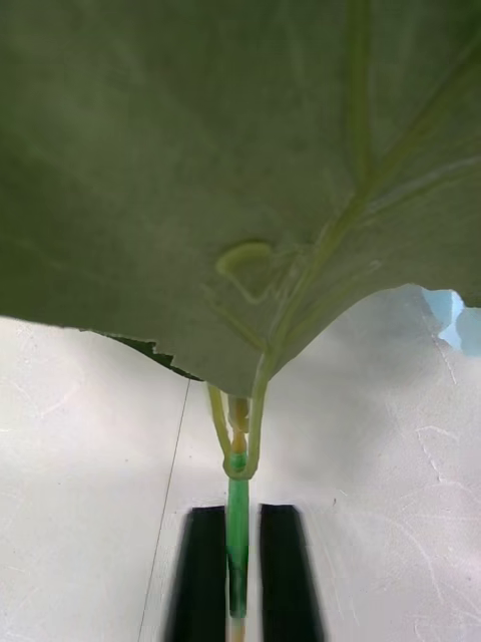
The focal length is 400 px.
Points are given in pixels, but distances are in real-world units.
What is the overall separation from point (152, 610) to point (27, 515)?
0.05 metres

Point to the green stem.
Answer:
(238,531)

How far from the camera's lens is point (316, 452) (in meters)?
0.12

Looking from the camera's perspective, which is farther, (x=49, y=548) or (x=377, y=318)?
(x=49, y=548)

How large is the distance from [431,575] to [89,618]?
115mm

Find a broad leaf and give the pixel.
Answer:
[220, 150]

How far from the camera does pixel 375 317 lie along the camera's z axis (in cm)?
10.8

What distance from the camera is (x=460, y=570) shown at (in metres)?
0.12

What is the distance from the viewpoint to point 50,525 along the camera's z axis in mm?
131

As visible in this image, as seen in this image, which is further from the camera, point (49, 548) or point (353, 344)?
point (49, 548)

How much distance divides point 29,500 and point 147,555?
0.04m

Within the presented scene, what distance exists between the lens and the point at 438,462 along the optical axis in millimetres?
113

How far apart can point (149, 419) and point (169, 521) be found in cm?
3.5

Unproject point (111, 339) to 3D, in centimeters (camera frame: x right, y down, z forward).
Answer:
(-3.7, 0.5, 11.8)

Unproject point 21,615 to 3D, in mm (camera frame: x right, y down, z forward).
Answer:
(-76, 104, 139)

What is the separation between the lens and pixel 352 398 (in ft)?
0.37

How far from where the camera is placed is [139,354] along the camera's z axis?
0.12 metres

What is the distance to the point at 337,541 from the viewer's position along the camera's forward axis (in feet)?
0.39
